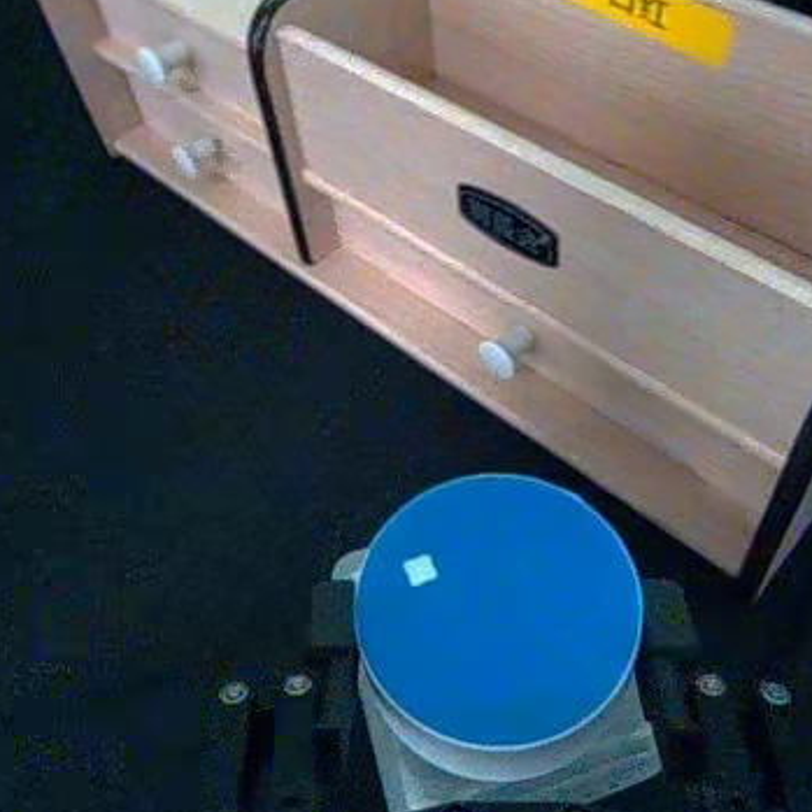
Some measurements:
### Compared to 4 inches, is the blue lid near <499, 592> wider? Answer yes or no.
no

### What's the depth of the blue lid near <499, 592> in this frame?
6.0 inches

